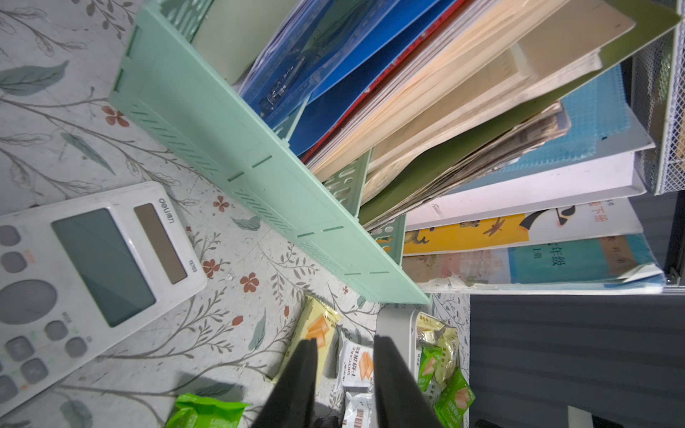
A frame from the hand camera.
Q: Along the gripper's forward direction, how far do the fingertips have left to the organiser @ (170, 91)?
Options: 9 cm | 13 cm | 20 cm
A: 9 cm
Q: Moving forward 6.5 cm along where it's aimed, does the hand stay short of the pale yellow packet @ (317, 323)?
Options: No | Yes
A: Yes
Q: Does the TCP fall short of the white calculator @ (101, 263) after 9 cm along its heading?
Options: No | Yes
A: No
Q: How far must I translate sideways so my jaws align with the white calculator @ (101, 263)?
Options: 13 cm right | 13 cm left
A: 13 cm left
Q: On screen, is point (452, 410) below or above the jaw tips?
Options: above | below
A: below
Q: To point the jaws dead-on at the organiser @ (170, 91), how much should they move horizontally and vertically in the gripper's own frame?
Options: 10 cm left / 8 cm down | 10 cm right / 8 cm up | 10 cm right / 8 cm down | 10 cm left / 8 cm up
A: 10 cm left / 8 cm up
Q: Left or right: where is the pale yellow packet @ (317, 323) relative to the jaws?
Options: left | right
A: left
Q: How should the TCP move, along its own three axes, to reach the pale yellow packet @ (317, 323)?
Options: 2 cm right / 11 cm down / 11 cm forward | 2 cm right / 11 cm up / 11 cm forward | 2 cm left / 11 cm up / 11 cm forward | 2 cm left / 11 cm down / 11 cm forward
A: 2 cm left / 11 cm down / 11 cm forward
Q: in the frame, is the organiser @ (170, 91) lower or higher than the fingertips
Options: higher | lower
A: higher
